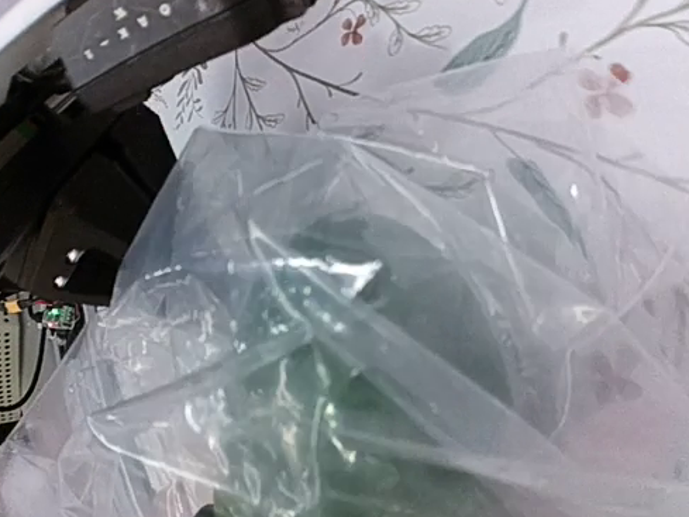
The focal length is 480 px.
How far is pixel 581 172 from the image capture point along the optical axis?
0.098m

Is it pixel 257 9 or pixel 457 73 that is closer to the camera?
pixel 257 9

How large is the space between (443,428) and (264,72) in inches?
5.78

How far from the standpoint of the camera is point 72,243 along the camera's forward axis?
0.116 m

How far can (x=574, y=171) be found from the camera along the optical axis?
0.099 meters

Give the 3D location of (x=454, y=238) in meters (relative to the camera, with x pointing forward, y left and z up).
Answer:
(0.121, -0.028, 0.005)

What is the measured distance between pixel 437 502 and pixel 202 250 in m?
0.105

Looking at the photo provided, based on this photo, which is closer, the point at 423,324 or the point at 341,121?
the point at 423,324

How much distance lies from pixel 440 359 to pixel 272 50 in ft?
0.441

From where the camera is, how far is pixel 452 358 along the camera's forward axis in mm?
120

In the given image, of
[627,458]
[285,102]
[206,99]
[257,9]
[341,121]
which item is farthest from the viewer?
[206,99]

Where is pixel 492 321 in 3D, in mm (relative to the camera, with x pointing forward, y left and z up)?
(113, -36, -15)

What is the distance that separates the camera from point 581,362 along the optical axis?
0.096m

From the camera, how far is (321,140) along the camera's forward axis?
0.510ft

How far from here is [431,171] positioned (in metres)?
0.126

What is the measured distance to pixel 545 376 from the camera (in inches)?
4.02

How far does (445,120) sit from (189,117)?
5.95 inches

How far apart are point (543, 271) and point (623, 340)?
0.024 meters

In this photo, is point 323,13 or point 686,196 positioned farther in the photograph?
point 323,13

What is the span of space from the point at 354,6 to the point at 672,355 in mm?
140

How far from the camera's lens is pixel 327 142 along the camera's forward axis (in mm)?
154

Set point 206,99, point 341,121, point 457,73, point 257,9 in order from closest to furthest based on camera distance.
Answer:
point 257,9 < point 457,73 < point 341,121 < point 206,99

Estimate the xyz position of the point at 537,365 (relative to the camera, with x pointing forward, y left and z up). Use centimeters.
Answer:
(10.4, -4.5, -2.5)
